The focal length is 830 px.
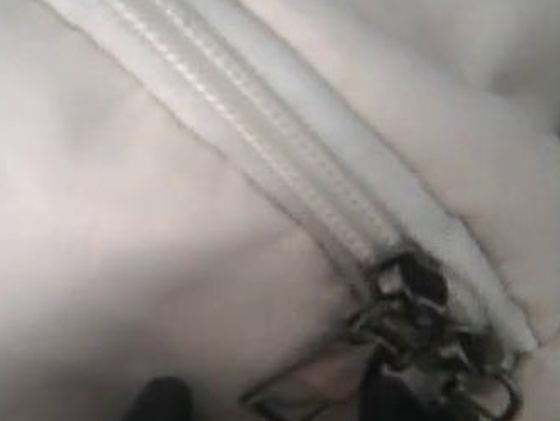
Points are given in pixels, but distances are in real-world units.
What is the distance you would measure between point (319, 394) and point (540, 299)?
0.109 ft

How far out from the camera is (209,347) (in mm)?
114

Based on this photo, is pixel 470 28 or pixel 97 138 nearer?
pixel 97 138

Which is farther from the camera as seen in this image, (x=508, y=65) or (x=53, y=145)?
(x=508, y=65)

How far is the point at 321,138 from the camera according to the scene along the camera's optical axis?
0.107 metres

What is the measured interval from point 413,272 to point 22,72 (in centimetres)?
5.6

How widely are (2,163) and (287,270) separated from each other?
39mm

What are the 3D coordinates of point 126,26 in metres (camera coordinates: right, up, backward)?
(-0.019, 0.023, -0.104)

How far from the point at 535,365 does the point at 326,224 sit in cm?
3.6

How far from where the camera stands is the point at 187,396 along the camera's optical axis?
110 millimetres

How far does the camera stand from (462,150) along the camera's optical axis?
11.2 cm

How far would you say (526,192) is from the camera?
11.4 cm

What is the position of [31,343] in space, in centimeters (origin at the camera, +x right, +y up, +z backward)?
(-3.2, -1.7, -10.5)

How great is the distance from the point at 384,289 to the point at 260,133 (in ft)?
0.088

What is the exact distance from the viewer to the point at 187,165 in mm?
107

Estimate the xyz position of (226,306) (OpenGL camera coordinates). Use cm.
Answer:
(-0.7, -1.3, -11.3)

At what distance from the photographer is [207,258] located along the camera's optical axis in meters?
0.110

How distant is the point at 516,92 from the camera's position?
135mm

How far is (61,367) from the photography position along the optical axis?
108mm

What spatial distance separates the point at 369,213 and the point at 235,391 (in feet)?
0.104
